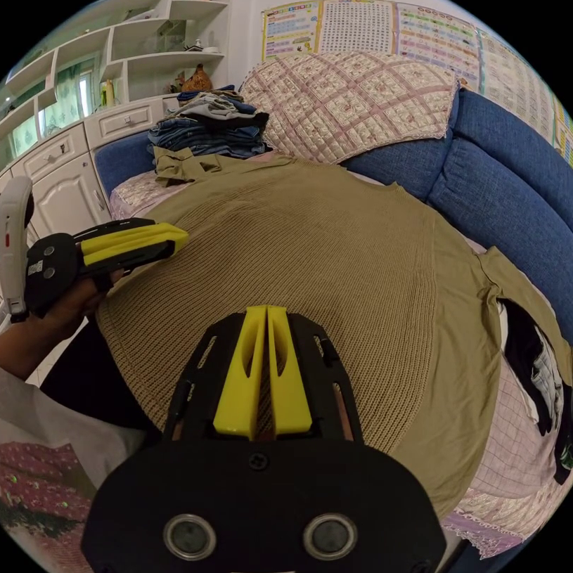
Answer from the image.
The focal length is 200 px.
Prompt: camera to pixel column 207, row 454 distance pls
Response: 4 cm

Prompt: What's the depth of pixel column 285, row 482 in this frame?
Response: 4 cm

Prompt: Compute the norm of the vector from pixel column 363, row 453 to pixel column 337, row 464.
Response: 1 cm

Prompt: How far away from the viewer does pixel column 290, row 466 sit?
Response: 4 cm

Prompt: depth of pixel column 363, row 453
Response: 4 cm

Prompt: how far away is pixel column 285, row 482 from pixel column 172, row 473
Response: 3 cm

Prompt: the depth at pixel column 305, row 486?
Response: 3 cm

